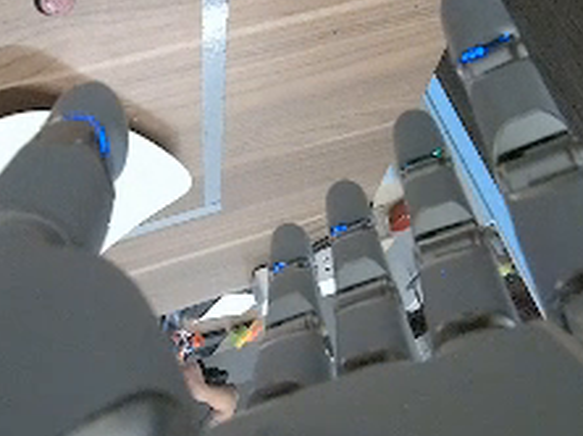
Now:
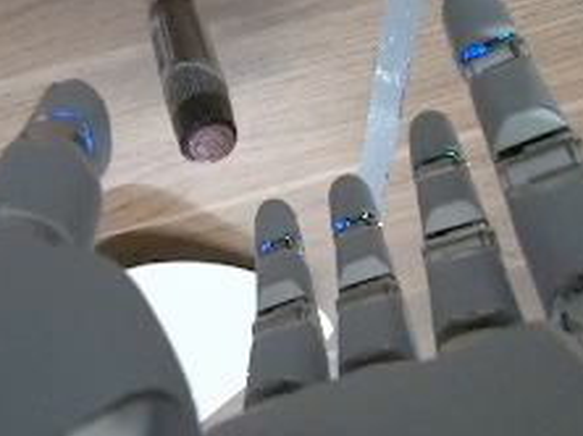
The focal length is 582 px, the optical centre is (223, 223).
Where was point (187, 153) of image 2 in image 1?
[41, 9]
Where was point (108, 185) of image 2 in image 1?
out of view
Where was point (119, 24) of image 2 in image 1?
out of view
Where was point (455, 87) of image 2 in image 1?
out of view
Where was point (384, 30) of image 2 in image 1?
out of view
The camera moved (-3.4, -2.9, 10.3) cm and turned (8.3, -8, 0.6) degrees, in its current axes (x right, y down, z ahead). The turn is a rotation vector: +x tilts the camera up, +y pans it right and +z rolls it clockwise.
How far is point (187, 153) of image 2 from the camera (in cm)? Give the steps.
In image 1: (41, 9)
Lens distortion: small, but non-square pixels can throw off triangulation
Depth ≈ 17.5 cm
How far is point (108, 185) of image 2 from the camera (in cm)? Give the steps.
In image 1: out of view, so can't triangulate
Depth ≈ 28.9 cm
